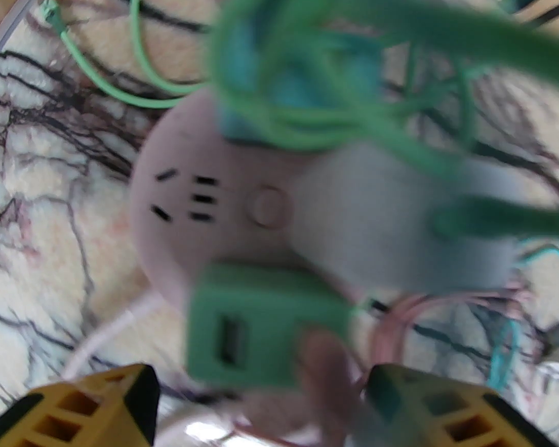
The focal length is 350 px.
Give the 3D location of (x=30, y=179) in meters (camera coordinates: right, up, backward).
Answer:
(-0.121, 0.021, -0.131)

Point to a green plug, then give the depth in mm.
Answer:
(267, 320), 75 mm

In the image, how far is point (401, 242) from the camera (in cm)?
6.7

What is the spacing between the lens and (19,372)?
0.13 m

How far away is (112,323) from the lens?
0.455ft

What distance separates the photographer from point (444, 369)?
0.17 m

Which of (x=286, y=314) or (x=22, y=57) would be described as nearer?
(x=286, y=314)

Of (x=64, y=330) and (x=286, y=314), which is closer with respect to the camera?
(x=286, y=314)

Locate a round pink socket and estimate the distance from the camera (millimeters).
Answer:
[196, 208], 116 millimeters

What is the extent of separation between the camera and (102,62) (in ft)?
0.44

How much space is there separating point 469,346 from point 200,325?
0.17 meters

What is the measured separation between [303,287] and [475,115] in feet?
0.50

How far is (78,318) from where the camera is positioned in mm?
137

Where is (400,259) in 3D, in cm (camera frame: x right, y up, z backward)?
(2.5, -0.7, -6.8)

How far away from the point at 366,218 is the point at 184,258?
0.07 meters

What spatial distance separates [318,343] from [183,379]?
0.336 feet

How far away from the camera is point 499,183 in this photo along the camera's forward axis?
2.74 inches

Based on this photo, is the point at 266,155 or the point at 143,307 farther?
the point at 143,307

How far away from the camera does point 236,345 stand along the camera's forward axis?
7.5 cm

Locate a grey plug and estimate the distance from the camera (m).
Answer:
(396, 223), 0.067 m
